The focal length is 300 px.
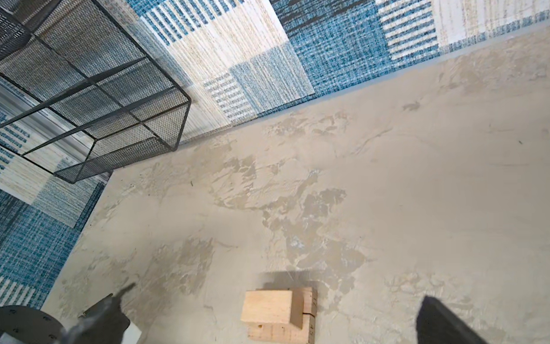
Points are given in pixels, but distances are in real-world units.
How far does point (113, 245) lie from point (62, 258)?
239 mm

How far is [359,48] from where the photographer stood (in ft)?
1.592

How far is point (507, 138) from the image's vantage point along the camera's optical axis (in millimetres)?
337

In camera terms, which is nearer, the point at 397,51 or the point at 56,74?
the point at 397,51

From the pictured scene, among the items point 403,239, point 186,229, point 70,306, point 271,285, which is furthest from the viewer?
point 70,306

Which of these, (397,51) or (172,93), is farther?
(172,93)

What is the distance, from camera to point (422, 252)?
1.050ft

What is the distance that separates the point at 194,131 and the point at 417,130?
47.2 cm

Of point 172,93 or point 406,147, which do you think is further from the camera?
point 172,93

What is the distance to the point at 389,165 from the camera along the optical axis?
392mm

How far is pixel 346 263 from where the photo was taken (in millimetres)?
354

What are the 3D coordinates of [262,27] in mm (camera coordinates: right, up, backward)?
(-21, 223, -480)

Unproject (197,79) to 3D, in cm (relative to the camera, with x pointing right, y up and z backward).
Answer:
(-15.2, 17.0, -57.8)

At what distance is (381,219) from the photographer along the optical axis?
1.183 ft

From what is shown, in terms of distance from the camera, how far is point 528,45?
38.2cm

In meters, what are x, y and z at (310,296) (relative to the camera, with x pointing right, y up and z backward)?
(0.038, -0.126, -0.341)

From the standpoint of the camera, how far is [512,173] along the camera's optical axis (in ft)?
1.036

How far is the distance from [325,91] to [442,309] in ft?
1.644

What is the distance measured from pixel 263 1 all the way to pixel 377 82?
21.7 centimetres

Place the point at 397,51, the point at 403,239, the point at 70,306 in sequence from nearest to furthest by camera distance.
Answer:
the point at 403,239, the point at 397,51, the point at 70,306

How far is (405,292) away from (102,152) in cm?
68.7

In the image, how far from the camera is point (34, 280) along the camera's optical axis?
68.2cm

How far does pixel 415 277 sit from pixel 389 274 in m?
0.025
